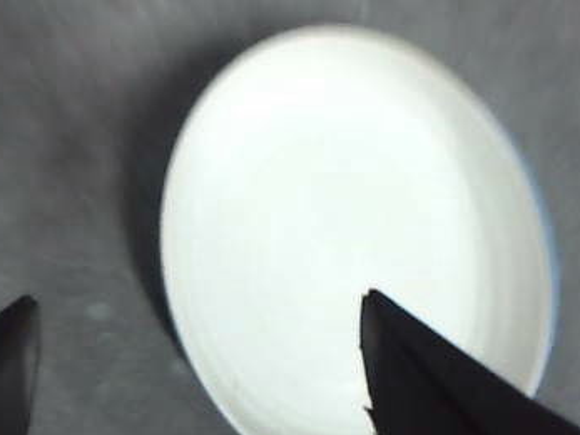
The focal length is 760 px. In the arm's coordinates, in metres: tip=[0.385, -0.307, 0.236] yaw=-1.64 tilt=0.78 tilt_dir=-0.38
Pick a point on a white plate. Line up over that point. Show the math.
White plate: pixel (336, 169)
Where the gripper would land: (60, 388)
Error right in the image ≈ 0.127 m
Error up in the image ≈ 0.103 m
Image right, in the arm's axes = (cos(yaw), sin(yaw)) = (cos(-1.64), sin(-1.64)) = (-0.069, -0.998)
Image up, in the arm's axes = (-sin(yaw), cos(yaw)) = (0.998, -0.069)
Move = error right × image right + error up × image up = 0.127 × (-0.069, -0.998) + 0.103 × (0.998, -0.069) = (0.094, -0.134) m
New position = tip + move = (0.385, -0.307) + (0.094, -0.134) = (0.479, -0.441) m
Distance to move = √(0.094² + (-0.134)²) = 0.164 m
Lined up to begin with (within 0.02 m)? 0.164 ≥ 0.02, so no
